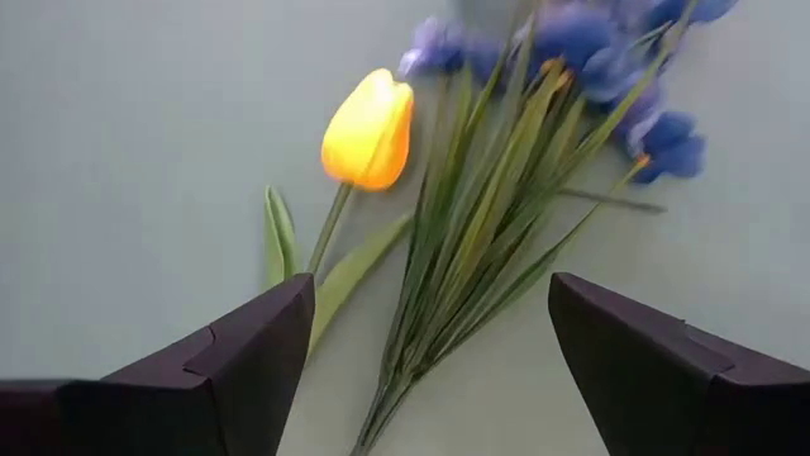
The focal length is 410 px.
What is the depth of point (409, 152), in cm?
18.1
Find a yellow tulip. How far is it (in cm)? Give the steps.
Location: (367, 138)
Edge pixels: (353, 184), (390, 72)
Size in the image = √((390 − 353)² + (184 − 72)²) = 118 px
Real size ≈ 4.6 cm
Distance = focal length × real size / size in the image = 410 × 4.6 / 118 = 16.0 cm
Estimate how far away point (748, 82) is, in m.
0.163
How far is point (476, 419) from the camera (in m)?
0.166
